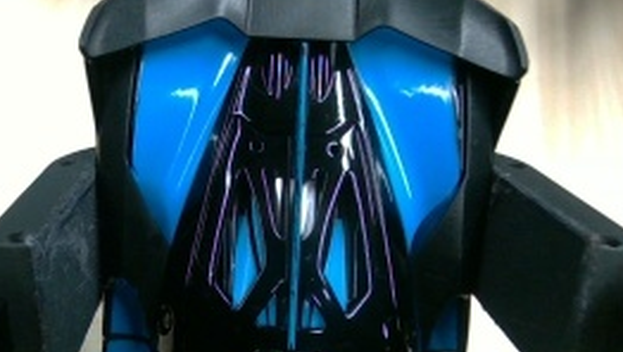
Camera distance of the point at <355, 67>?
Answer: 8 centimetres
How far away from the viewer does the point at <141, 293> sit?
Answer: 8 centimetres
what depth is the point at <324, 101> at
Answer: 8 centimetres
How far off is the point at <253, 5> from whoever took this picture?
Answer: 8 centimetres
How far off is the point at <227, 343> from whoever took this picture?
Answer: 8 centimetres
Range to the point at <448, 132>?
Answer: 8 centimetres
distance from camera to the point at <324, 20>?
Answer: 8 centimetres
